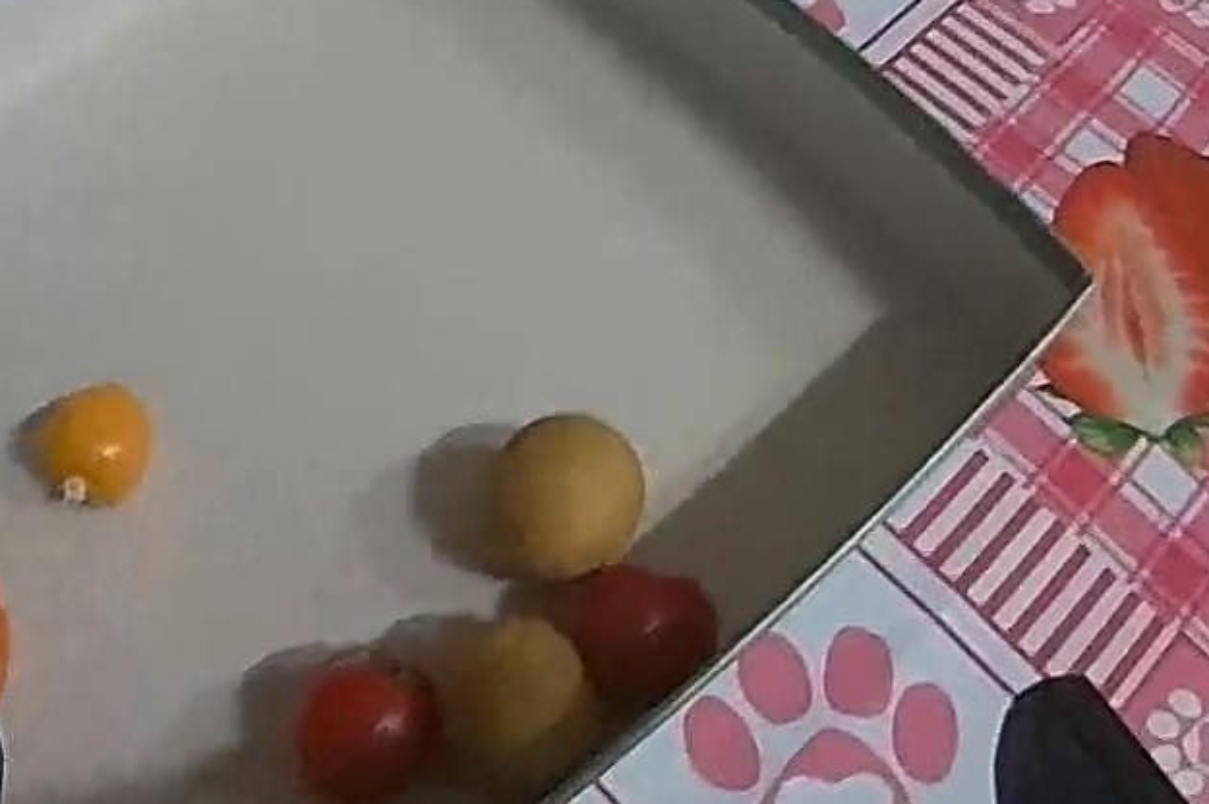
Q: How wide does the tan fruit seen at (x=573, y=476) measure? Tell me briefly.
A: The true width of the tan fruit seen at (x=573, y=476) is 2.4 centimetres.
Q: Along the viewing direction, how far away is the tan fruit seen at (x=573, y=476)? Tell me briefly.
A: The z-distance from the camera to the tan fruit seen at (x=573, y=476) is 18.5 centimetres.
